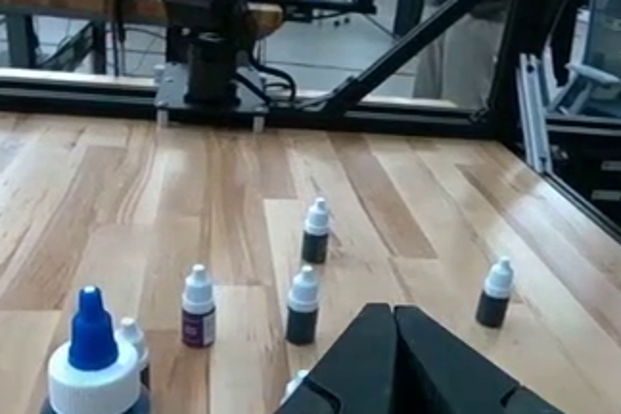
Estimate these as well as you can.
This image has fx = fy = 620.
Does `assert z(the blue-tipped bottle at [94, 409]) <= z(the small bottle at [196, 294])` pass, with z the distance along the camera's optical axis? Format: JSON Answer: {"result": "yes"}
Which side edge, left or right, could the blue-tipped bottle at [94, 409] reach with the shorter sideways trip? Format: JSON Answer: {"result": "left"}
Which half of the photo should I crop off to keep the blue-tipped bottle at [94, 409], right or left? Format: JSON Answer: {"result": "right"}
